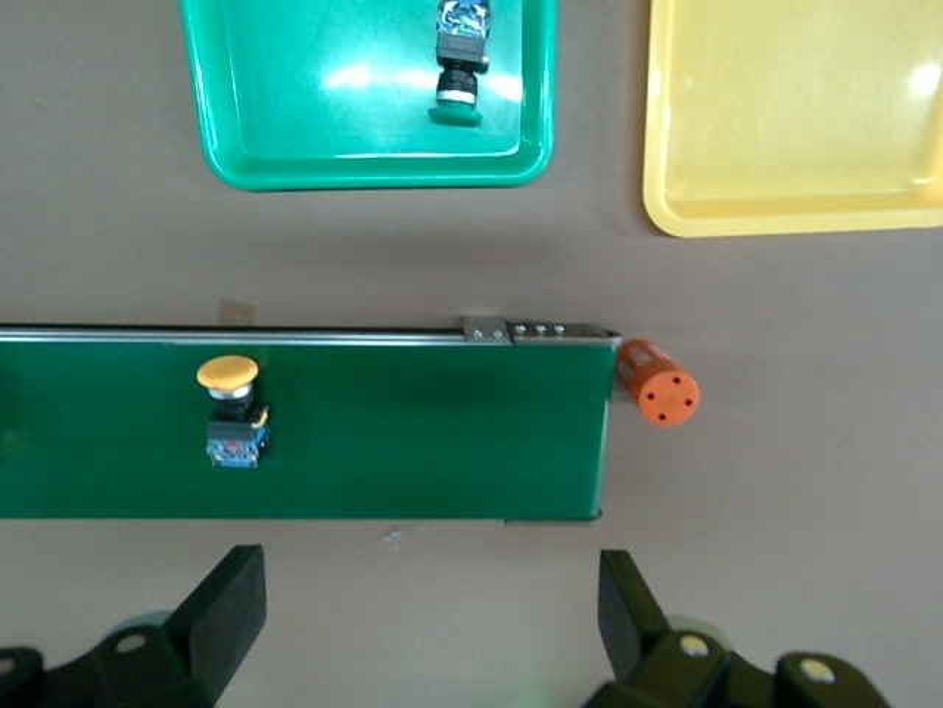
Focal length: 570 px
**Does the right side of the frame lie nearer to the yellow tray at (793, 118) than the left side does?**
Yes

**From the middle of the image, which direction, right or left, should a sideways sweep go so that it reaches the border having never met the yellow button at (230, 372)?**
Right

**Do you disagree or agree: the gripper isn't to the right of the yellow button at (230, 372) in the wrist camera image.**
Disagree

